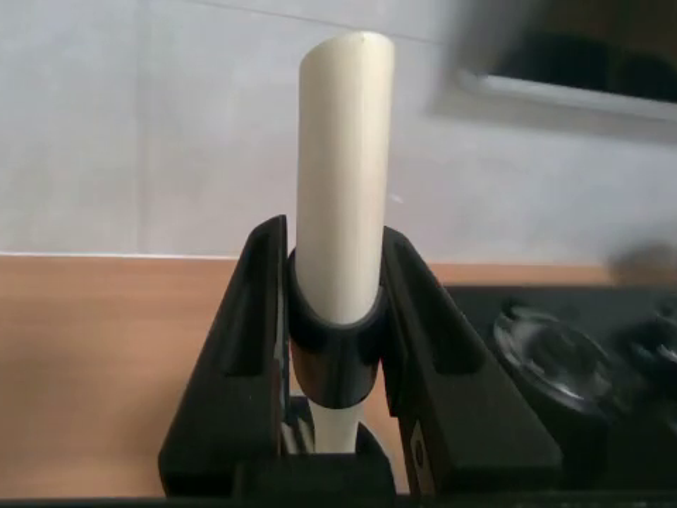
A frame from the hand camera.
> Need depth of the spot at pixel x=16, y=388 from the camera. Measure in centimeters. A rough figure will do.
49 cm
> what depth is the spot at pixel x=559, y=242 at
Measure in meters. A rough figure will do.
0.94 m
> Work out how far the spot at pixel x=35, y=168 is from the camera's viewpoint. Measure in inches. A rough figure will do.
24 in
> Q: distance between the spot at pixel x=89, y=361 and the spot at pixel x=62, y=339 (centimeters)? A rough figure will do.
5 cm
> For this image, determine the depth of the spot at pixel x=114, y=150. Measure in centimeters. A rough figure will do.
64 cm
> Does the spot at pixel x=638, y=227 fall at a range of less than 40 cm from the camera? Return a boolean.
false
